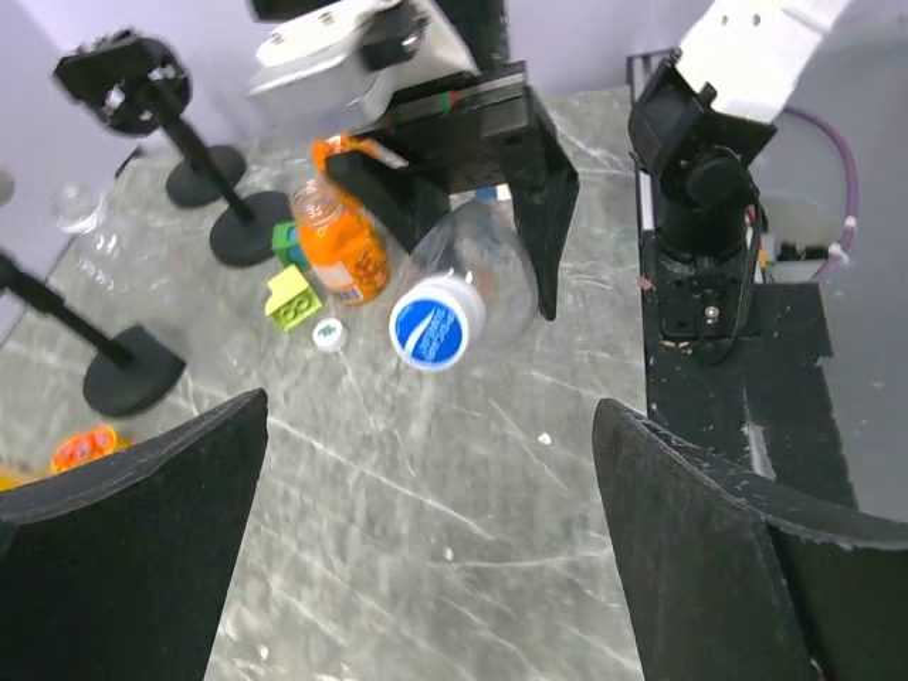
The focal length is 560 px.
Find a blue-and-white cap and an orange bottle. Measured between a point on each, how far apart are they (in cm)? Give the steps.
Blue-and-white cap: at (434, 322), depth: about 19.1 cm
Orange bottle: at (341, 248), depth: about 47.7 cm
Gap in the image plane: about 11.6 cm
Depth gap = 47.7 - 19.1 = 28.6 cm
Straight-line distance = sqrt(gap in the image plane^2 + depth gap^2) = sqrt(11.6^2 + 28.6^2) = 30.9 cm
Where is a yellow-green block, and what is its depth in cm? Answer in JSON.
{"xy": [291, 298], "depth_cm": 51.7}
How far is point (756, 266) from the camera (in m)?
0.434
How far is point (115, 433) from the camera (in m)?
0.482
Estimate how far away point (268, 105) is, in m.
0.181
